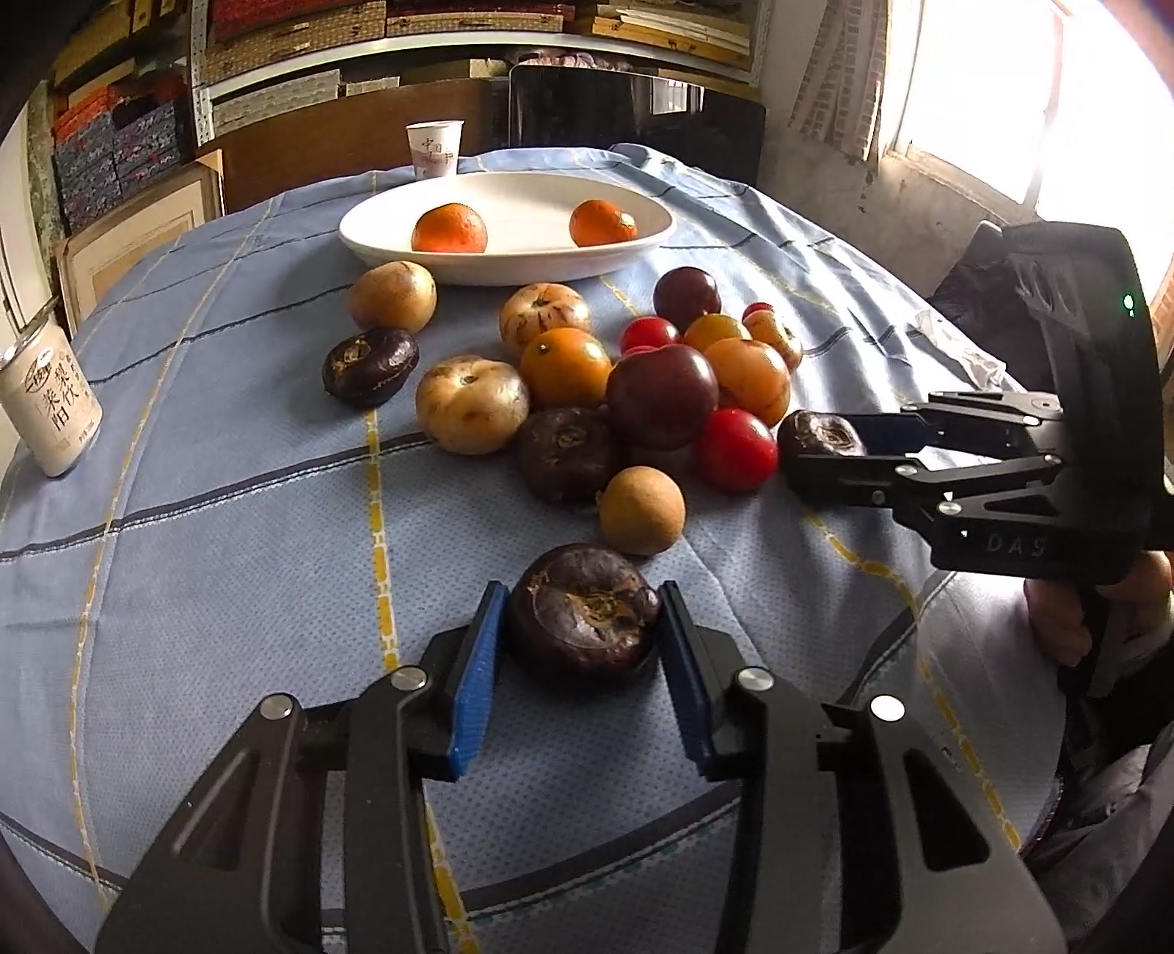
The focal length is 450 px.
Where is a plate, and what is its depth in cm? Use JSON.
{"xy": [527, 210], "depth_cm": 36.9}
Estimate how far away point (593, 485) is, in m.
0.153
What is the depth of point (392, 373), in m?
0.184
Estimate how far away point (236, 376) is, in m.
0.199
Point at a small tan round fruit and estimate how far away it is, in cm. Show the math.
Position in the image: (642, 505)
Endpoints: (642, 466), (642, 555)
Size in the image = 555 - 466 = 89 px
True size ≈ 2.8 cm
Depth = focal length * true size / size in the image = 450 * 2.8 / 89 = 14.2 cm
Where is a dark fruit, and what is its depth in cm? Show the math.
Position in the image: (580, 610)
Endpoints: (506, 610), (653, 623)
Size in the image = sqrt((653 - 506)^2 + (623 - 610)^2) = 148 px
True size ≈ 3.7 cm
Depth = focal length * true size / size in the image = 450 * 3.7 / 148 = 11.2 cm
